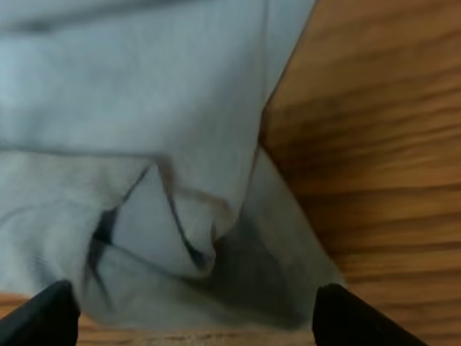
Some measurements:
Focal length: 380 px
the cloth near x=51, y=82 side relative to gripper (left/right):
Left
forward end effector travel left to the cloth:
4.8 cm
